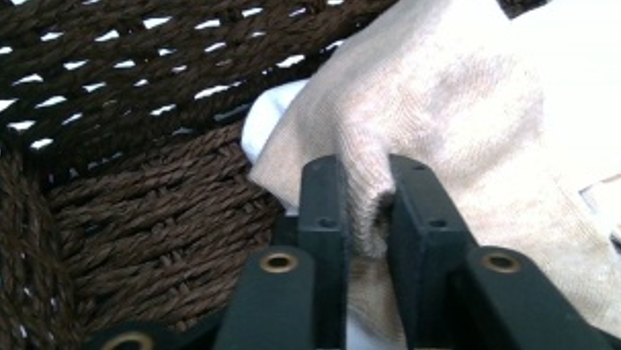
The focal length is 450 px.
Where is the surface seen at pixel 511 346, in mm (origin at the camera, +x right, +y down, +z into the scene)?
(25, 21, 54)

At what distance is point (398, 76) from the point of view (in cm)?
9.3

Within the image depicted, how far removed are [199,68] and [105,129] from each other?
0.04 metres

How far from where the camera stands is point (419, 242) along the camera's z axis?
2.94 inches

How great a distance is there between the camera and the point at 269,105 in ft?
0.50

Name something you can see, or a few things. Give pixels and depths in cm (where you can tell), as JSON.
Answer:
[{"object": "beige cloth", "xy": [435, 97], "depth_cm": 9.3}, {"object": "white cloth", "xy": [265, 123]}]

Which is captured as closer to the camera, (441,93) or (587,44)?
(441,93)

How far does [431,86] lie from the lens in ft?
0.30

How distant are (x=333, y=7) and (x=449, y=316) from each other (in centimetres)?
10.6

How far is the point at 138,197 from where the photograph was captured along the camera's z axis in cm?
15.5

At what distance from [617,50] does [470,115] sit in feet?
0.34

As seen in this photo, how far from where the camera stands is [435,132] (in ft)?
0.31

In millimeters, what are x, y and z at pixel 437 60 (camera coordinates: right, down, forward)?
(27, -24, 92)

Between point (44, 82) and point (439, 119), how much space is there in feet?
0.36

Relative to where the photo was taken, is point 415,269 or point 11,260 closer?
point 415,269

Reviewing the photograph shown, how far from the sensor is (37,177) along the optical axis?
147mm

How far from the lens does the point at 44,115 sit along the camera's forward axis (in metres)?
0.14

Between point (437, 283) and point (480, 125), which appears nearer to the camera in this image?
point (437, 283)
